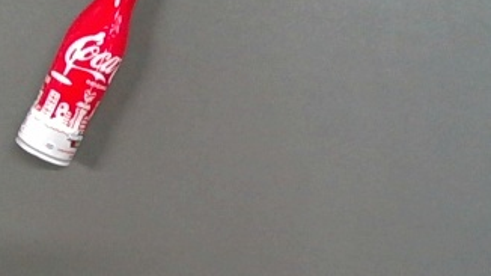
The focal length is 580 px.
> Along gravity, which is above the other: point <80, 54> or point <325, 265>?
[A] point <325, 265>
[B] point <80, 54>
[B]
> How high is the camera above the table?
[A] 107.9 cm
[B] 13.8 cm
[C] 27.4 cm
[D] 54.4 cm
[D]
